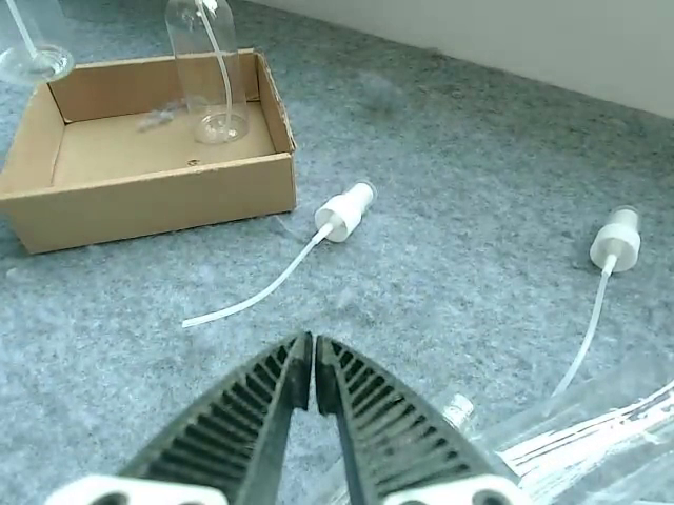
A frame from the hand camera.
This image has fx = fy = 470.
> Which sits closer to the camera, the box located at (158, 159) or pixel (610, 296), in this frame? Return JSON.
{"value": "pixel (610, 296)"}
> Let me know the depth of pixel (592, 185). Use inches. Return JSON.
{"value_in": 13}
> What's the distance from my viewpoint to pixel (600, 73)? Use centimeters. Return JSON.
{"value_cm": 39}
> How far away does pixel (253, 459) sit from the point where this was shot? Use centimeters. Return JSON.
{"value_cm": 8}
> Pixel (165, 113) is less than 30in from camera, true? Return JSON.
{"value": true}
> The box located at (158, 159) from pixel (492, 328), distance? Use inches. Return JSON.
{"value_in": 10}
